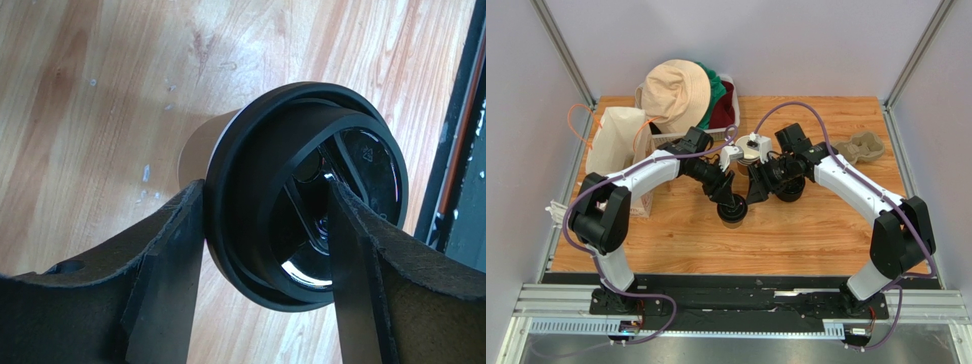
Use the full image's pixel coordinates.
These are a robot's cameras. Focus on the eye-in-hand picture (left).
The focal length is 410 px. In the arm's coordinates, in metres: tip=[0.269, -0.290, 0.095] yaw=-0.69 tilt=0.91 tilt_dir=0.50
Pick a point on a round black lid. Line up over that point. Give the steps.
Round black lid: pixel (303, 201)
Where the gripper would land: (266, 195)
Error right in the image ≈ 0.006 m
Error up in the image ≈ 0.000 m
Image right, in the arm's axes = (cos(yaw), sin(yaw)) = (cos(-0.69), sin(-0.69)) = (0.771, -0.637)
Image up, in the arm's axes = (-sin(yaw), cos(yaw)) = (0.637, 0.771)
Move = error right * image right + error up * image up = 0.006 * (0.771, -0.637) + 0.000 * (0.637, 0.771) = (0.005, -0.004) m
Goal = tip + move = (0.269, -0.290) + (0.005, -0.004) = (0.274, -0.294) m
Length of the move = sqrt(0.005^2 + (-0.004)^2) = 0.006 m
Lined up before moving (within 0.02 m)? 0.006 < 0.02, so yes
